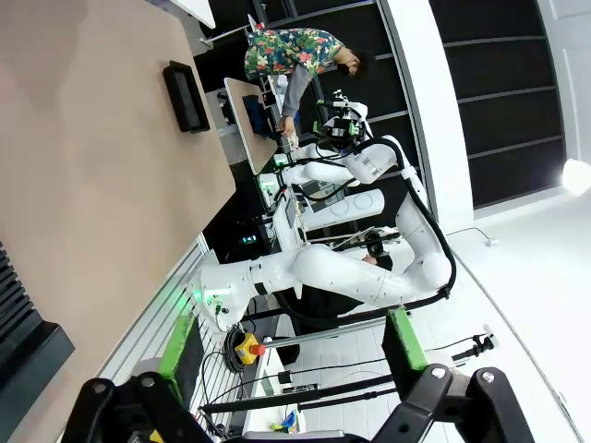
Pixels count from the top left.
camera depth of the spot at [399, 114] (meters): 4.52
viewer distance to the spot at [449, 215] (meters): 4.75
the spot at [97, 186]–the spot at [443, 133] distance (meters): 4.83
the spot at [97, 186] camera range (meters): 0.41
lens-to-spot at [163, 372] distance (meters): 0.10
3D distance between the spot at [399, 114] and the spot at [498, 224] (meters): 2.24
